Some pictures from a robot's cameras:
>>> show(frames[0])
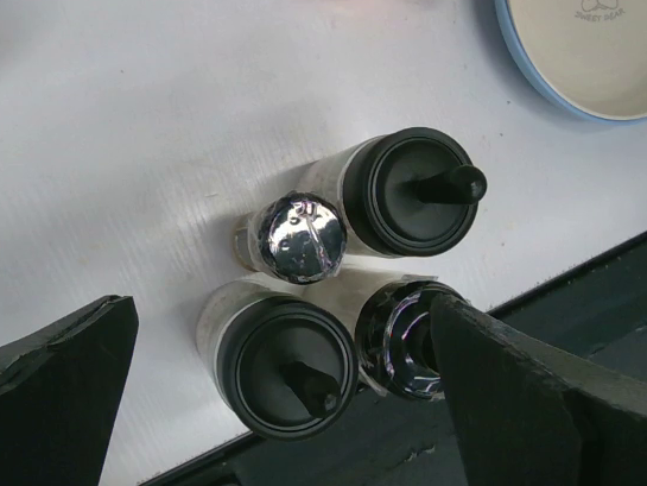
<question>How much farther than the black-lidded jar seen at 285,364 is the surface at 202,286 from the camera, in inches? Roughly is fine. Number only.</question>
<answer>4</answer>
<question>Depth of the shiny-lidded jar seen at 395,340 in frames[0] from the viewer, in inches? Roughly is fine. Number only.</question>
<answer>9</answer>
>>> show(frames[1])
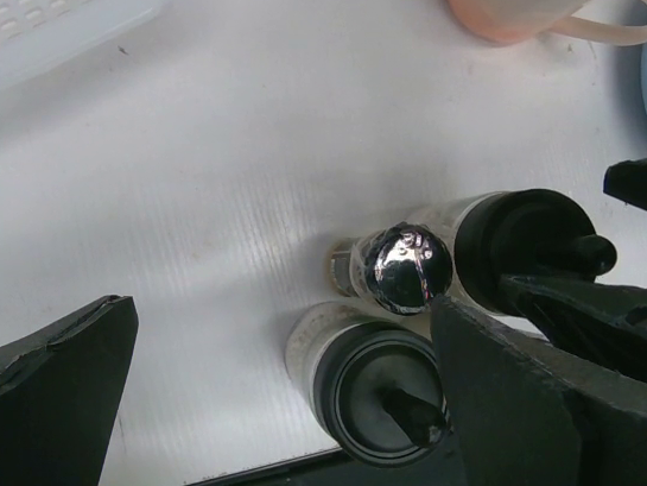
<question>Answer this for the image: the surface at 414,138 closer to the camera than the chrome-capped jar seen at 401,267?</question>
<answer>No</answer>
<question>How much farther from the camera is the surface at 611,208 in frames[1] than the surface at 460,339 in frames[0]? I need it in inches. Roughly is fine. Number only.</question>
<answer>10</answer>
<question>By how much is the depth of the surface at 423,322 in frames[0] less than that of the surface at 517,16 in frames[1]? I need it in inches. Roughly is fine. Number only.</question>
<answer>3</answer>
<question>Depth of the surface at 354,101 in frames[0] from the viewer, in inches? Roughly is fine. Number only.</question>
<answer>14</answer>
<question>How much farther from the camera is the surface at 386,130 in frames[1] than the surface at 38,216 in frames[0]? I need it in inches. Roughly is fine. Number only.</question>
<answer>2</answer>
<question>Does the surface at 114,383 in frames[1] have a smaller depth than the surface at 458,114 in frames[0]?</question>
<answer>Yes</answer>
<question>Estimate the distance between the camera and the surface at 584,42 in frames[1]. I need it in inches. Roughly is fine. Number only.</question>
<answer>15</answer>
